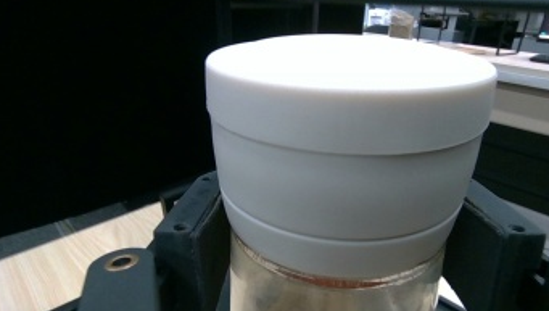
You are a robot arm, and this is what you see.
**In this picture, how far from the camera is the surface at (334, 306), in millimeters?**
62

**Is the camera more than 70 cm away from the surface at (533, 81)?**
Yes

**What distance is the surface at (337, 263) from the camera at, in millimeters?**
57

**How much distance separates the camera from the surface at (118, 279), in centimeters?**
6.3

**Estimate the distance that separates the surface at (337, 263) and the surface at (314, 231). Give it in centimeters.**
0.7

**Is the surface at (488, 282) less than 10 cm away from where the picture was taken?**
Yes

